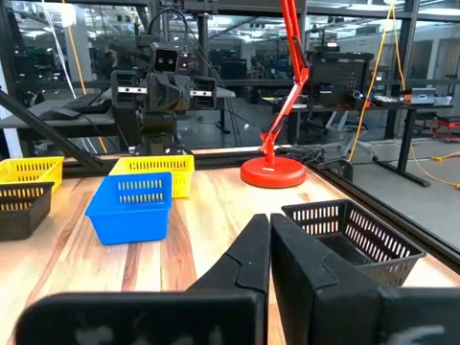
**How far in front of the tool tip does the blue basket located at <143, 225> sit along the tool axis, ignoring sideways offset?**
29.2 centimeters or so.

**How far ahead of the fingertips, in the direction they point, is the black basket located at <341, 224>?**
Estimated 32.4 centimeters.

**What lateral and vertical jog brings the TCP onto the line toward the black basket located at <341, 224>?**
Move 14.3 centimeters to the right and 18.9 centimeters down to align with the black basket located at <341, 224>.

